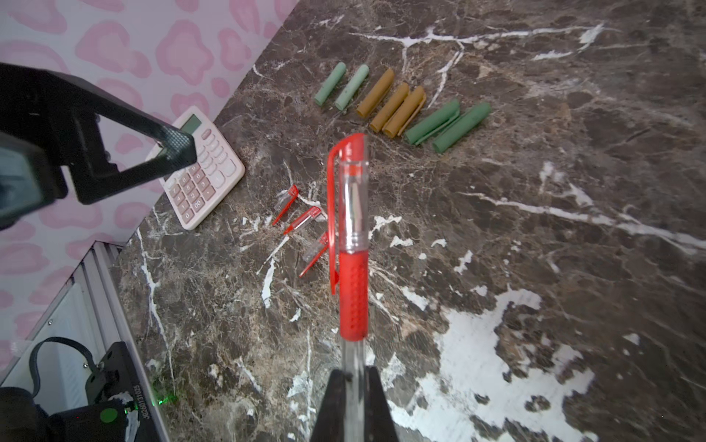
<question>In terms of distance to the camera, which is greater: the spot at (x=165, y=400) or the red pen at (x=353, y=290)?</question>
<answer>spot at (x=165, y=400)</answer>
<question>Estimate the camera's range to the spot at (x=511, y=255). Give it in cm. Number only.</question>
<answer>19.6</answer>
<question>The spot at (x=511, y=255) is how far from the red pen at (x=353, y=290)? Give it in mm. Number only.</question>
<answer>169</answer>
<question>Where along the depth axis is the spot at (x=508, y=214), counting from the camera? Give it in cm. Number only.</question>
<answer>20.6</answer>
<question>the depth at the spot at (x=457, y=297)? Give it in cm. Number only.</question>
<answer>20.2</answer>
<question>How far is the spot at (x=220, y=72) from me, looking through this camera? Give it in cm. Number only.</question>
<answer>47.1</answer>
